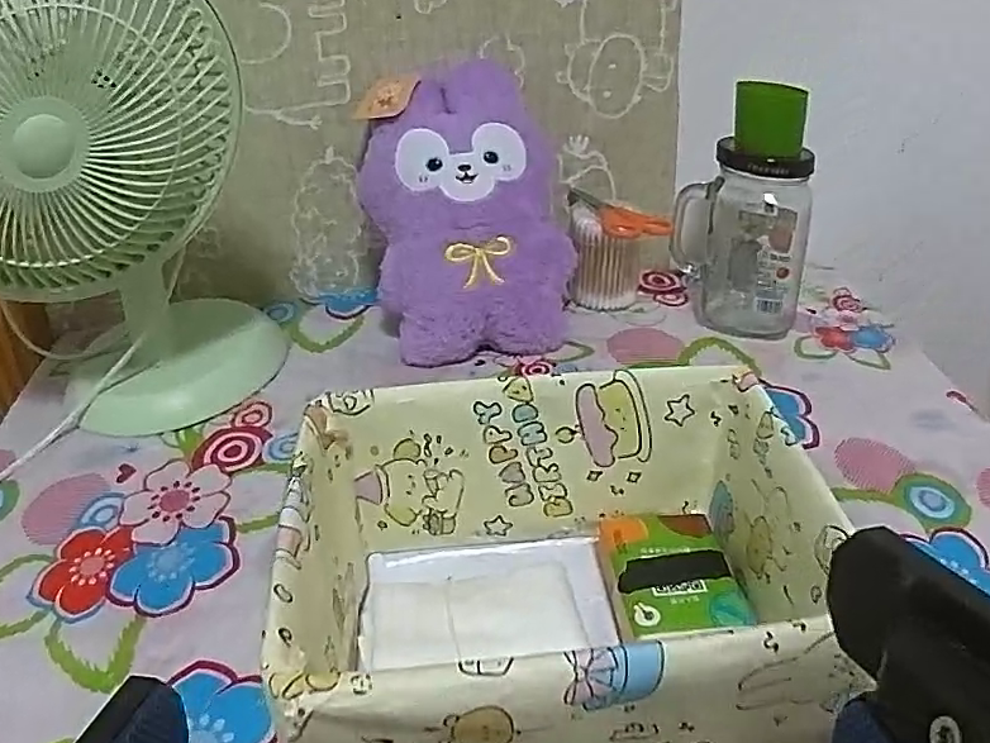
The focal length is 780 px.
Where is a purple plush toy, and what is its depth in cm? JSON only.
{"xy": [456, 180], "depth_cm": 50.6}
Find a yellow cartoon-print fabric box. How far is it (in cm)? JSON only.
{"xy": [434, 465], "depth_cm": 34.2}
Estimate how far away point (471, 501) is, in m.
0.355
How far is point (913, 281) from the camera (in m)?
0.713
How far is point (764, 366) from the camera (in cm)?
53.1
